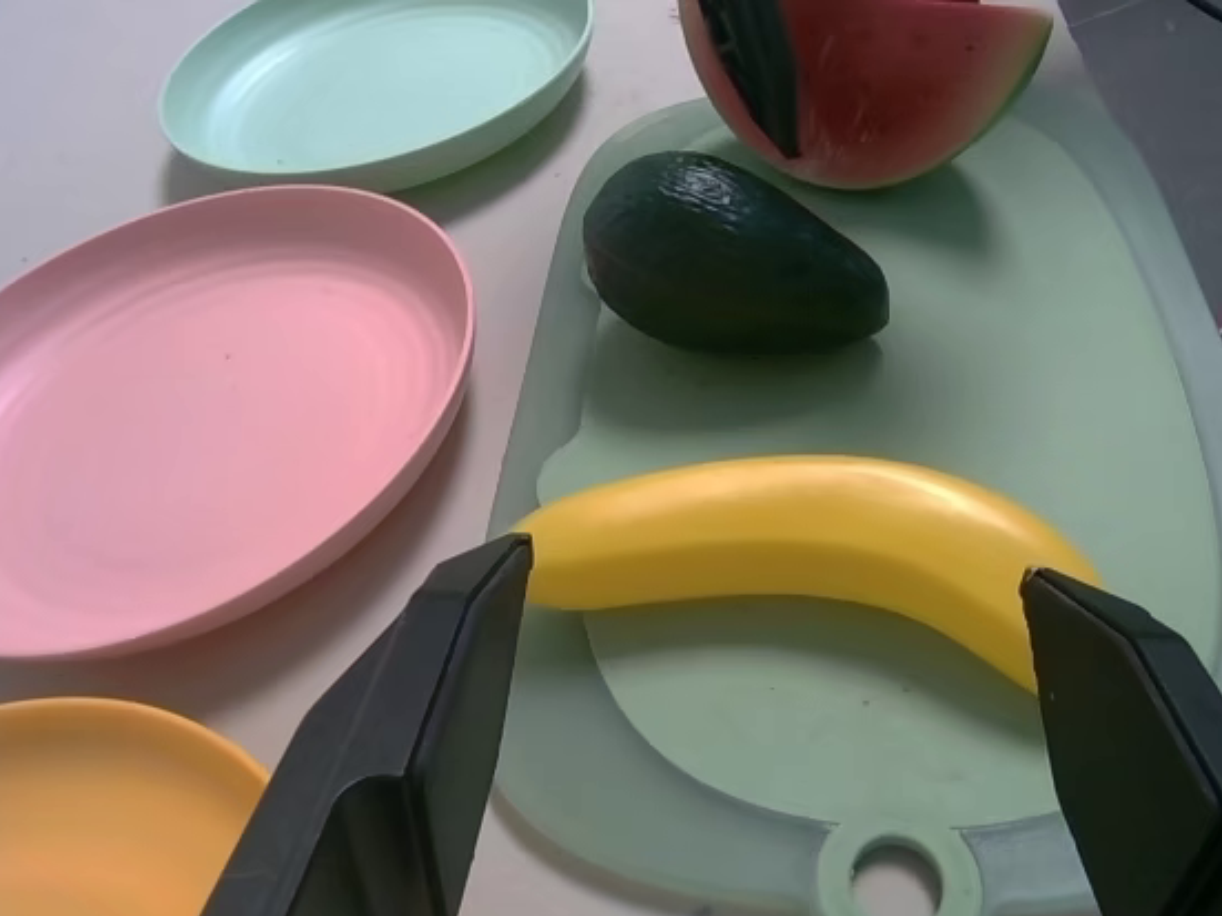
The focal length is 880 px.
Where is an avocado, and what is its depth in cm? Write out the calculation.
Location: (706, 256)
Endpoints: (597, 197), (856, 341)
Apparent size = √((856 - 597)² + (341 - 197)²) = 296 px
Actual size ≈ 8.4 cm
Distance from the camera = focal length · actual size / apparent size = 880 · 8.4 / 296 = 25.0 cm
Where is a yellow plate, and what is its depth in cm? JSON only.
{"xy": [123, 803], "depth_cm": 19.8}
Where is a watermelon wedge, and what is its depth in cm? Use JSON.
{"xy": [863, 131], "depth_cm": 29.1}
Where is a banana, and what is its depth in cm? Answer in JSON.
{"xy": [912, 542], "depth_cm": 18.8}
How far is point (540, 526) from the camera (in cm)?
20.1
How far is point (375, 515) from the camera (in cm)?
23.3
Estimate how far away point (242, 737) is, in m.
0.219
